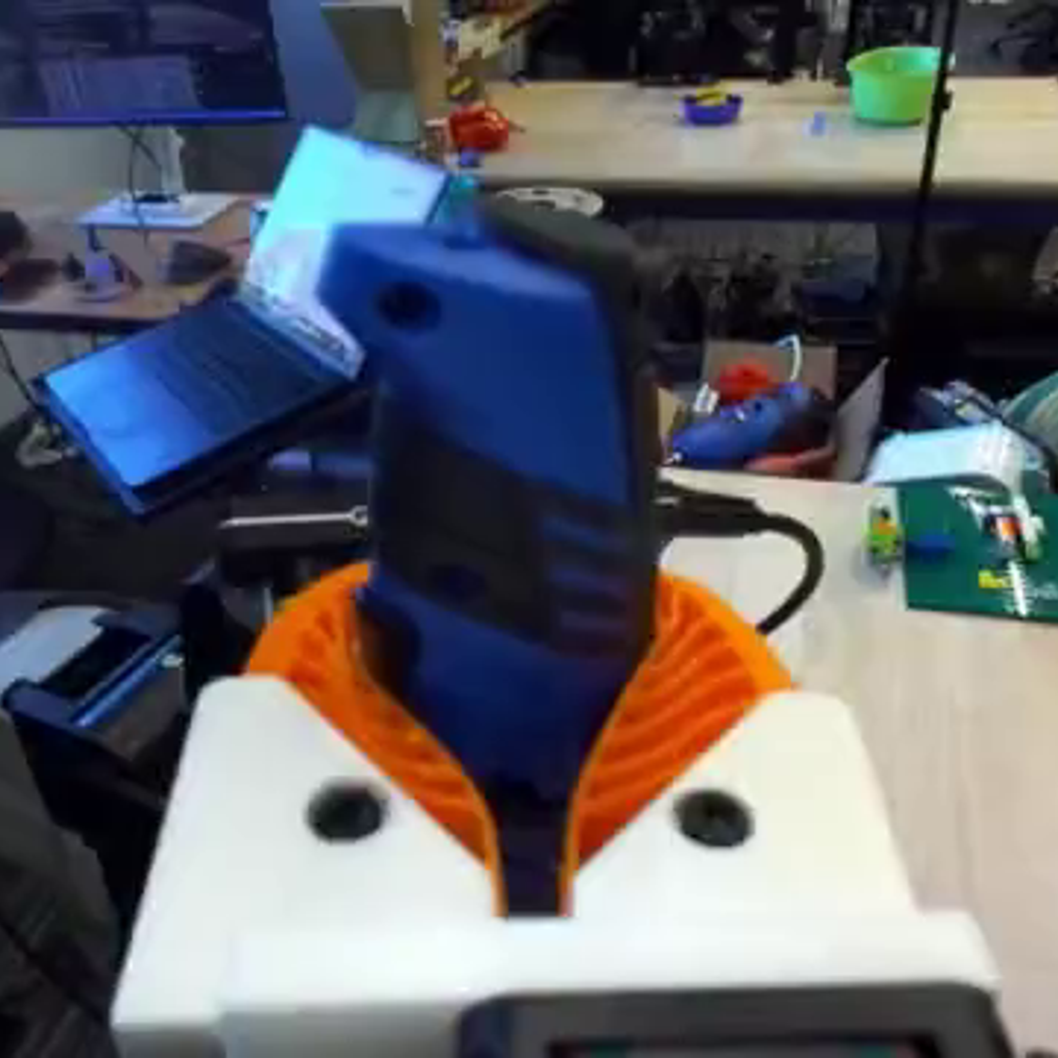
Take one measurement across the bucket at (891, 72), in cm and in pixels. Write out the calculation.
Real size ≈ 15.2 cm
Edge pixels: (853, 86), (933, 86)
Size in pixels = 933 − 853 = 80 px
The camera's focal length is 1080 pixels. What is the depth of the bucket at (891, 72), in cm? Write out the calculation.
Distance = focal length × real size / size in pixels = 1080 × 15.2 / 80 = 205.2 cm
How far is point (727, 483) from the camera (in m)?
0.857
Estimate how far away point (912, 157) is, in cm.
201.1
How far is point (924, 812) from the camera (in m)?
0.557
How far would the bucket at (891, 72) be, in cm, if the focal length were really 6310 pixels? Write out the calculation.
Distance = focal length × real size / size in pixels = 6310 × 15.2 / 80 = 1198.9 cm
